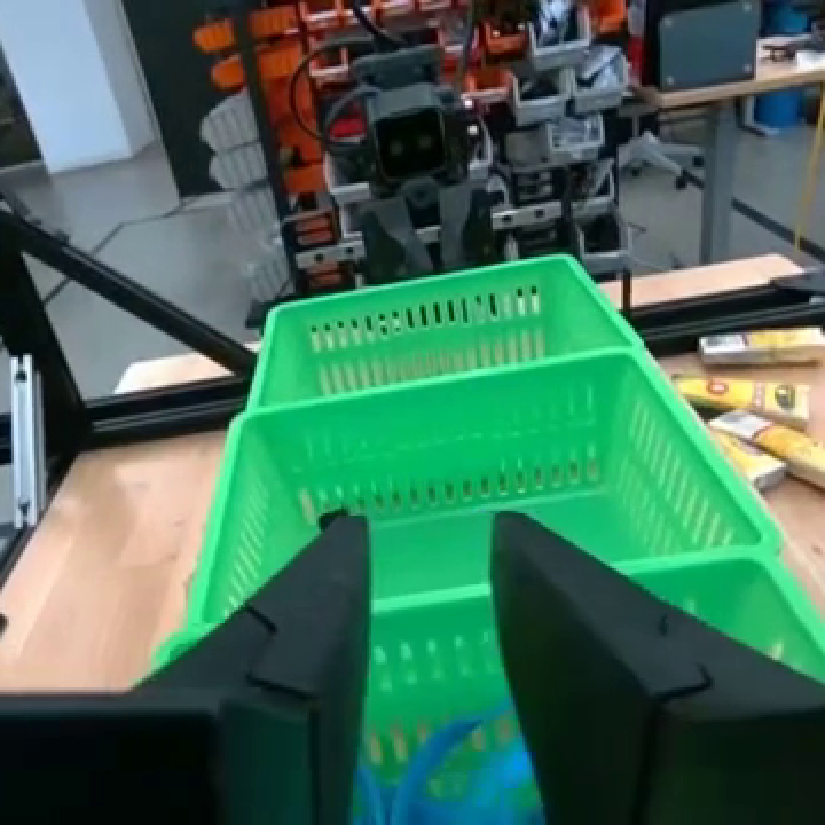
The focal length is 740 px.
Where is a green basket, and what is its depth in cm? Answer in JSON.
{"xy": [560, 438], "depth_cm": 28.7}
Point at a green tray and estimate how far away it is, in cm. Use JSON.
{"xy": [436, 677], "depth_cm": 19.5}
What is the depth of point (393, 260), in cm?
44.0
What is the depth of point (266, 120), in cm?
225.3
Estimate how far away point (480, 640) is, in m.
0.191
